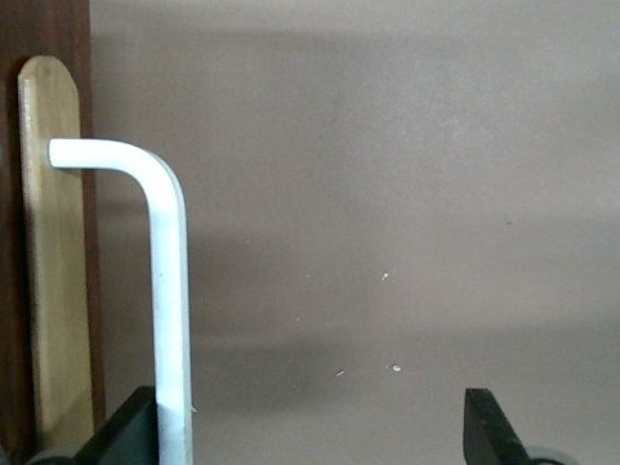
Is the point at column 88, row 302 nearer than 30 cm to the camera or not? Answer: Yes.
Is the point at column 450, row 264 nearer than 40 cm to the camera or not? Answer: Yes.
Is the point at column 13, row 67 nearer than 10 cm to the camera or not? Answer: No.
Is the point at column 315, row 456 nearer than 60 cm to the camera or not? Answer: Yes.
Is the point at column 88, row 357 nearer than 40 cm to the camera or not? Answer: Yes.
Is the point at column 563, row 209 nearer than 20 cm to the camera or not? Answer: No.
